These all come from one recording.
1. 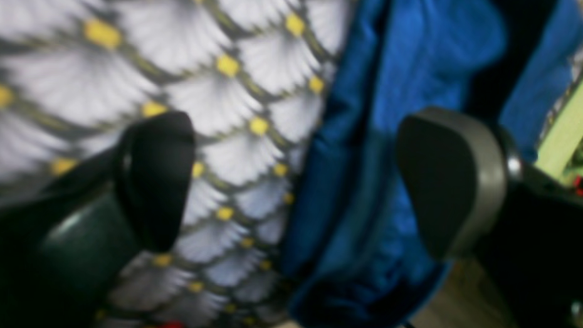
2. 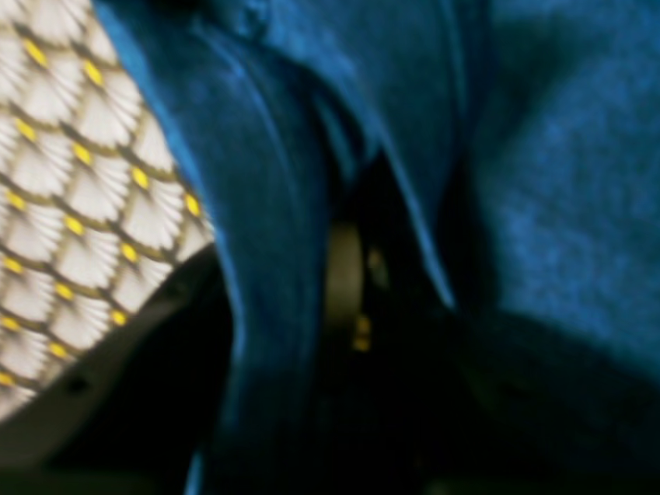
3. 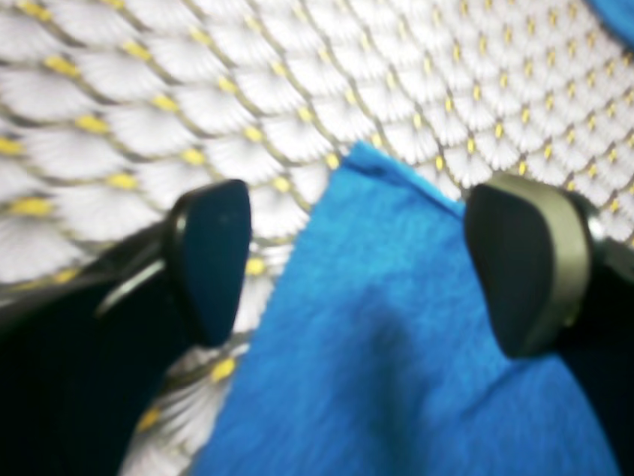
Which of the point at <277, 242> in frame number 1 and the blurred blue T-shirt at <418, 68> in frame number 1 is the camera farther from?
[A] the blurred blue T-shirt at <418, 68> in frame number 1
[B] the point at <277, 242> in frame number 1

B

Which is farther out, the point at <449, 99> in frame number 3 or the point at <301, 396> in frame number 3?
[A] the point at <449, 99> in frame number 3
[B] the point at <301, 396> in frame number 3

A

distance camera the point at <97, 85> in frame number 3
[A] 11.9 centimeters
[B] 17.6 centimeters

B

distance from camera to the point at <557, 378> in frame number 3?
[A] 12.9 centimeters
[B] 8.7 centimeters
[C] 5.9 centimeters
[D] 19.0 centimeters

D

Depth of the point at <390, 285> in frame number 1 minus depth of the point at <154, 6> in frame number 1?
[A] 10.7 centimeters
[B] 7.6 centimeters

B

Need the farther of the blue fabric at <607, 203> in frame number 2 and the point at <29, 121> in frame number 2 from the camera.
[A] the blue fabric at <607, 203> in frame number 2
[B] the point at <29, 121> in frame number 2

B

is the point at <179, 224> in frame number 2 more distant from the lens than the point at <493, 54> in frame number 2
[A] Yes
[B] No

A

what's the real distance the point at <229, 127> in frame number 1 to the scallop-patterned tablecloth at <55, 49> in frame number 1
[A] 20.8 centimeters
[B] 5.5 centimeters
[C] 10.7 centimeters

B

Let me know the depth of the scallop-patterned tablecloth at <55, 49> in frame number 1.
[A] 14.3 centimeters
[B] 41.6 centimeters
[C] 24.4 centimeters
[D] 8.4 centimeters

D

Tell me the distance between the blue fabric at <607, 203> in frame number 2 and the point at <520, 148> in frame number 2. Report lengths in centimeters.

2.0 centimeters

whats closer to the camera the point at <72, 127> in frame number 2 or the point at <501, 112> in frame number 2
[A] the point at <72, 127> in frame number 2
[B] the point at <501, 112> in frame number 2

B

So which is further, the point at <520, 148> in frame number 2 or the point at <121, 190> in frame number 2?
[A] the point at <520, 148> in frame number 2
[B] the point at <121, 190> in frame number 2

B

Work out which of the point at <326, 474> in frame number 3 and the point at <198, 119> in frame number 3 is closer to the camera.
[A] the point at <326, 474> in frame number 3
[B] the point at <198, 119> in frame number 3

A

